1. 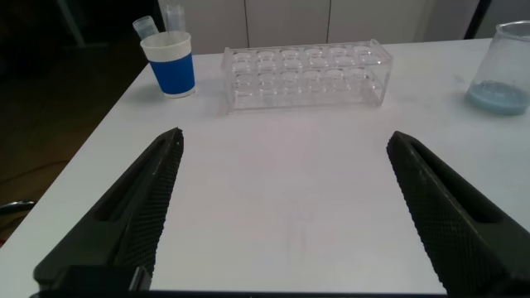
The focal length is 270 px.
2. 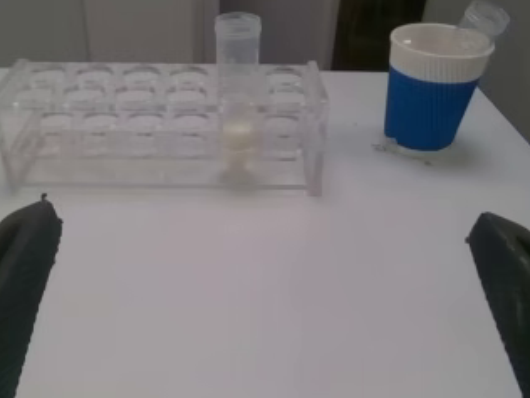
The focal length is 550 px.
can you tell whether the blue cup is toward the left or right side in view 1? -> left
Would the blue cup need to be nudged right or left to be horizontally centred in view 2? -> left
